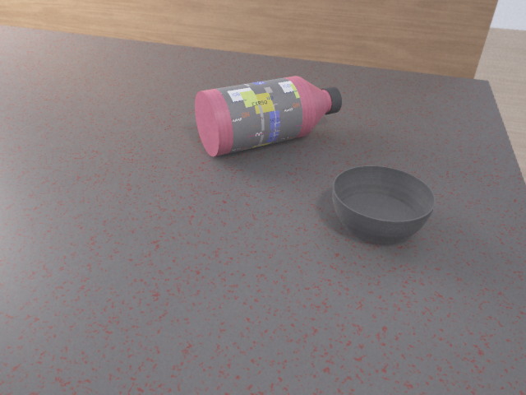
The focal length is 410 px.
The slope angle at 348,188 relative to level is 69°.
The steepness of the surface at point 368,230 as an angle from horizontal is 73°.
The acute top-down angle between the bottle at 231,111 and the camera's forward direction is 62°.
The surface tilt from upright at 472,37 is 0°.
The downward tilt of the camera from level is 35°.
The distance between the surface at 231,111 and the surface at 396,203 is 174 millimetres.
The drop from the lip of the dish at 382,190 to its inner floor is 24 millimetres.
